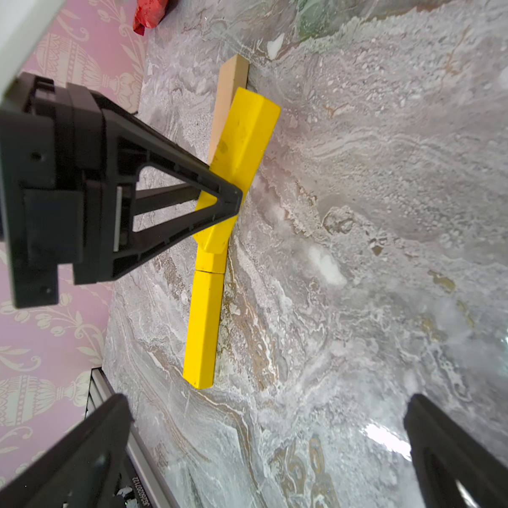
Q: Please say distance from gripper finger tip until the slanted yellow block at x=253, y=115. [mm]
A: 132 millimeters
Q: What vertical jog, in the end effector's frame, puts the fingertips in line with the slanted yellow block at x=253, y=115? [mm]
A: 79 millimeters up
